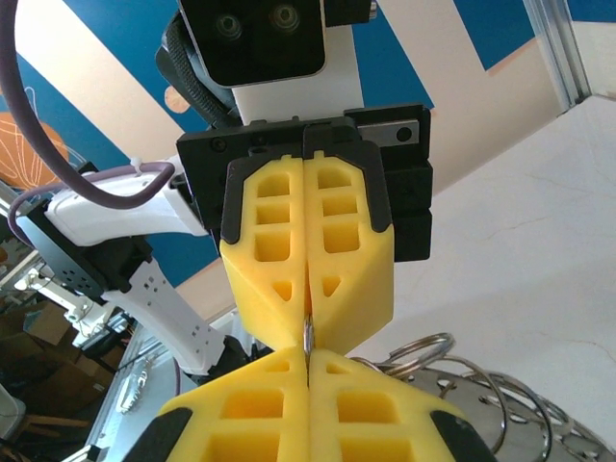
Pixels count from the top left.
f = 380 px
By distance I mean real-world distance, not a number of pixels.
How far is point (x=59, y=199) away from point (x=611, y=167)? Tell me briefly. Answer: Point (x=59, y=199) and point (x=611, y=167) sit about 27.9in from each other.
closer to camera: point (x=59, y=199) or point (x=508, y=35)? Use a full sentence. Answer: Measured from the camera, the closer of point (x=59, y=199) and point (x=508, y=35) is point (x=59, y=199).
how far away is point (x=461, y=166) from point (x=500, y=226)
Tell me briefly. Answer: As the crow flies, point (x=500, y=226) to point (x=461, y=166) is 9.6in.
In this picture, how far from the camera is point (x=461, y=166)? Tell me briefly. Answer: In camera coordinates, point (x=461, y=166) has a depth of 31.3in.
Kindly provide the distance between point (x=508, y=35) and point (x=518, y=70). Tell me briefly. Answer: distance from point (x=508, y=35) to point (x=518, y=70) is roughly 2.7in
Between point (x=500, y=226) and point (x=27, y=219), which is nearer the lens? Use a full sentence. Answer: Between point (x=500, y=226) and point (x=27, y=219), the nearer to the camera turns out to be point (x=27, y=219).
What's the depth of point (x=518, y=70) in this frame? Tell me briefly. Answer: Point (x=518, y=70) sits 27.8in from the camera.
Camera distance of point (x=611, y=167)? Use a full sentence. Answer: From the look of it, point (x=611, y=167) is 21.3in from the camera.
